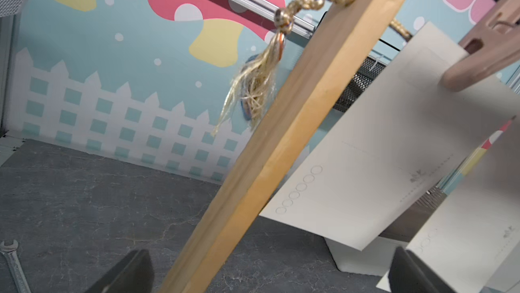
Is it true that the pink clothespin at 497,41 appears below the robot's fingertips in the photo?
No
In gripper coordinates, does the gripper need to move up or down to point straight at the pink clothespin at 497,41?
Up
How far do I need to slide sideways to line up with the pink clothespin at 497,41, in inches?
Right: 3.8 inches
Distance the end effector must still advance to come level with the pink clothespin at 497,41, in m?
Approximately 0.051 metres
